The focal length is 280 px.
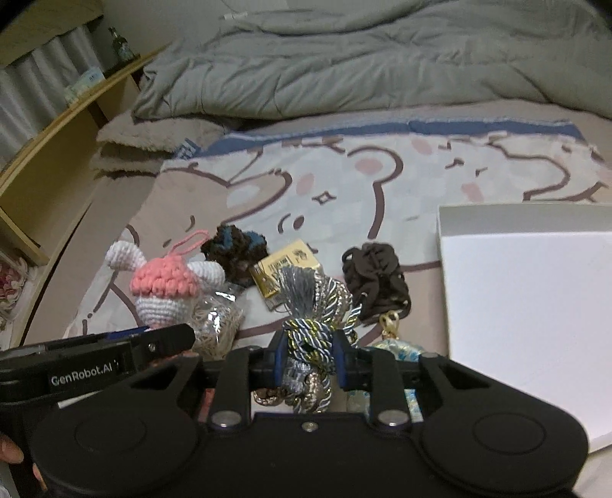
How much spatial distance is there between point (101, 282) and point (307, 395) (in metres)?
0.506

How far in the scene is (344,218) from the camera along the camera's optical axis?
0.378 meters

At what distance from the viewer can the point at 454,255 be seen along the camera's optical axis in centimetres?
29.7

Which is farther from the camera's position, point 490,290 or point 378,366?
point 490,290

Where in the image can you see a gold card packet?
[287, 268]

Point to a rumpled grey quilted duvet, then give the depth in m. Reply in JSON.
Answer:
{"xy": [344, 65], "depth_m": 0.560}

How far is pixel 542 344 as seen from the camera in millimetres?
208

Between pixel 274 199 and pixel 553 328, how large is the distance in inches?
16.63

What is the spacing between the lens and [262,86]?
0.578m

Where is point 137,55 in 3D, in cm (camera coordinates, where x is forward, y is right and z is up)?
(77.8, -73.9, 88.9)

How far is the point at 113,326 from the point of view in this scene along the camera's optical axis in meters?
0.377

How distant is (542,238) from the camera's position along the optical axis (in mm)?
270

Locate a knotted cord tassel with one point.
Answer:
(310, 330)

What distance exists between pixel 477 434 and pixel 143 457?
0.219ft

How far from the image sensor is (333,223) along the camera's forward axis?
37.8 centimetres

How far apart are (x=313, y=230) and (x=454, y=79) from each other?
0.517 m

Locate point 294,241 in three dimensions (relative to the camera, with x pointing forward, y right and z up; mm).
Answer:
(377, -24, 33)

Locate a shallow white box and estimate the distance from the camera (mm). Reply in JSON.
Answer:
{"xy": [444, 222], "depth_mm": 301}

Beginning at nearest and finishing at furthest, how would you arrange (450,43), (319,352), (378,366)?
(378,366)
(319,352)
(450,43)

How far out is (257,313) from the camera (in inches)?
12.89

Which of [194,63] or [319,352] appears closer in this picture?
[319,352]
